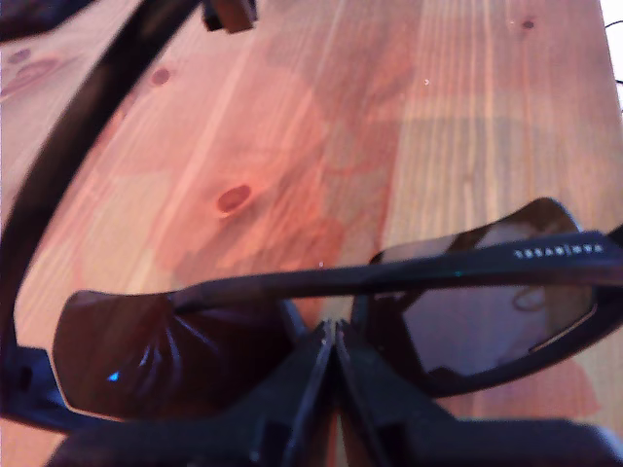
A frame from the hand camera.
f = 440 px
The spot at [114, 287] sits 6.7 inches from the camera.
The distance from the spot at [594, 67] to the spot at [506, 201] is 3.4 inches.
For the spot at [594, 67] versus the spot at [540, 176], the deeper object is the spot at [594, 67].
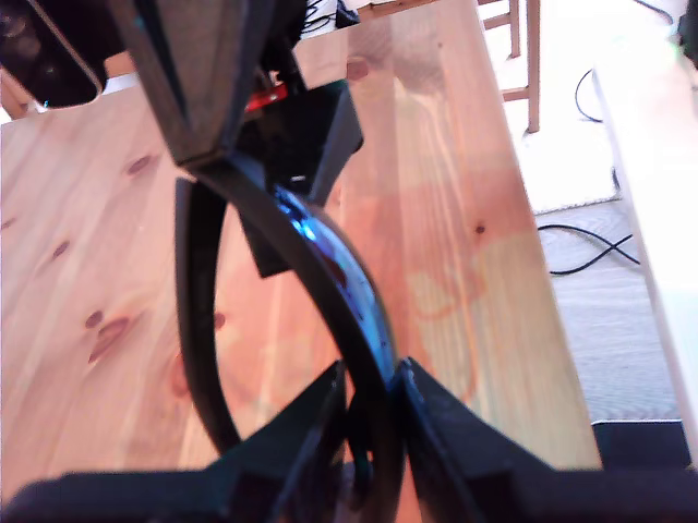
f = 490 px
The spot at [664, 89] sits 13.3 inches from the camera.
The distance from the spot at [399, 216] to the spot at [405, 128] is 3.8 inches.
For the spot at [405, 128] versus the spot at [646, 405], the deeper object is the spot at [646, 405].
